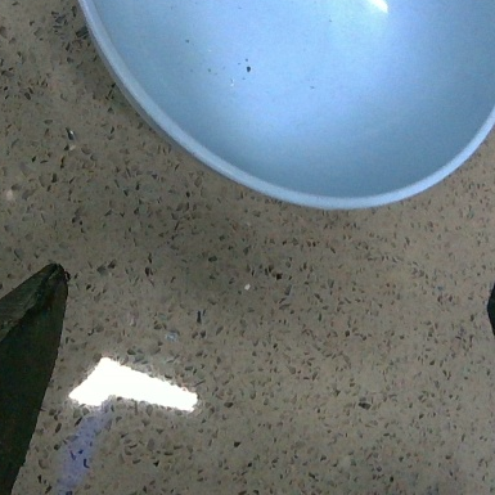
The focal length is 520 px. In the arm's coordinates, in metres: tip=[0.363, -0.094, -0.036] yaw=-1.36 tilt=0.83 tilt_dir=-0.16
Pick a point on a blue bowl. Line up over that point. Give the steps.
Blue bowl: at (318, 32)
Going straight down, the gripper lands at: (178, 295)
Gap right in the image: about 0.044 m
Gap up in the image: about 0.095 m
Image right, in the arm's axes = (cos(yaw), sin(yaw)) = (cos(-1.36), sin(-1.36)) = (0.209, -0.978)
Image up, in the arm's axes = (-sin(yaw), cos(yaw)) = (0.978, 0.209)
Move = gap right * image right + gap up * image up = 0.044 * (0.209, -0.978) + 0.095 * (0.978, 0.209) = (0.102, -0.023) m
New position = tip + move = (0.363, -0.094) + (0.102, -0.023) = (0.465, -0.117) m
Distance to move = sqrt(0.102^2 + (-0.023)^2) = 0.105 m
Lined up to begin with (within 0.02 m)? 0.105 >= 0.02, so no
